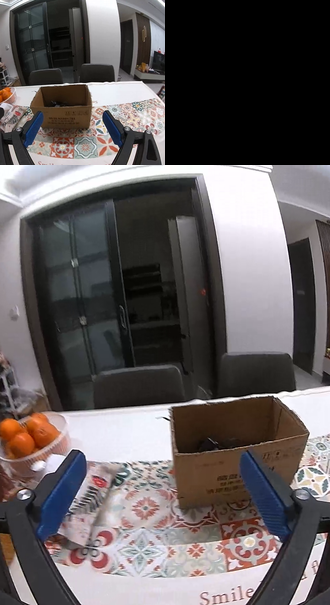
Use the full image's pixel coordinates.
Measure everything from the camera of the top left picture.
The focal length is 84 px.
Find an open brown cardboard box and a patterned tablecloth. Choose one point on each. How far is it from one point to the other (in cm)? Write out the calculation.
Open brown cardboard box: at (63, 112), depth: about 28.0 cm
Patterned tablecloth: at (85, 146), depth: about 27.1 cm
Offset across the image: about 16.6 cm
Depth offset = 28.0 - 27.1 = 0.9 cm
Distance = sqrt(offset across the image^2 + depth offset^2) = sqrt(16.6^2 + 0.9^2) = 16.6 cm
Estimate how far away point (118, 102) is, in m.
0.466
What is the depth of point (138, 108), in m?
0.387
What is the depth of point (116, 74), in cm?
149.9
